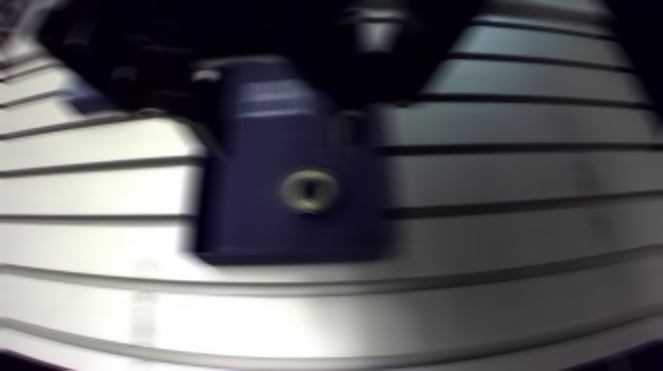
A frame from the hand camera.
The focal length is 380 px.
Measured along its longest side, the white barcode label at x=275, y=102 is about 0.051 meters.
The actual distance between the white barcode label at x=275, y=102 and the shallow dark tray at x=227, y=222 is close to 0.104 meters.
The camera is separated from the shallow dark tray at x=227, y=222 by 0.252 meters.
